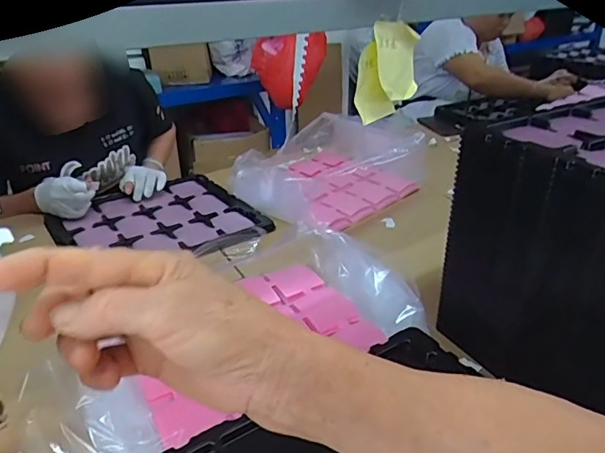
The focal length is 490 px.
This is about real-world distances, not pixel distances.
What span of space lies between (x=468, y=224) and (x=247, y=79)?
1401mm

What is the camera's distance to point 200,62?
1.705m

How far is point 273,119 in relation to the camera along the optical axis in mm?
1861

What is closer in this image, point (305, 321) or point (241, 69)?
point (305, 321)

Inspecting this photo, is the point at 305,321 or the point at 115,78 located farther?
the point at 115,78

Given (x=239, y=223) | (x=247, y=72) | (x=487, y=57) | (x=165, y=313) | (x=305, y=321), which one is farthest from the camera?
(x=247, y=72)

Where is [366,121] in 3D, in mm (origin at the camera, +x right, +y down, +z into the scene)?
(59, -96, 452)

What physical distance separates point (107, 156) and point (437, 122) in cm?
73.9

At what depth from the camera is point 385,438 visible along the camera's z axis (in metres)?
0.255

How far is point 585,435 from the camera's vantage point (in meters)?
0.272

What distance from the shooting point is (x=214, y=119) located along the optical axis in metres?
2.165

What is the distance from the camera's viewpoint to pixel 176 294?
228 millimetres

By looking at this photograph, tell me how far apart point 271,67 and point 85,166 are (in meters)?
0.818

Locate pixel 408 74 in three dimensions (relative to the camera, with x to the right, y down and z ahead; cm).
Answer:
(10.1, -14.6, 47.0)

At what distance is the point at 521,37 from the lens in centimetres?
145.9

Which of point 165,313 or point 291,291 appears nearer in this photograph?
point 165,313

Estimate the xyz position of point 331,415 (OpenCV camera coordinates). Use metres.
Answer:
(0.015, 0.096, 0.249)

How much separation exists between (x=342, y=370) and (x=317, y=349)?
16mm

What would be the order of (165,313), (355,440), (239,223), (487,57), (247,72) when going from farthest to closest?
(247,72), (487,57), (239,223), (355,440), (165,313)

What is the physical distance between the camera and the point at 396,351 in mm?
546

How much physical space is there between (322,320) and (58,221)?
22.39 inches

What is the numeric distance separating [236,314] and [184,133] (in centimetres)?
172.0

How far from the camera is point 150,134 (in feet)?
3.548
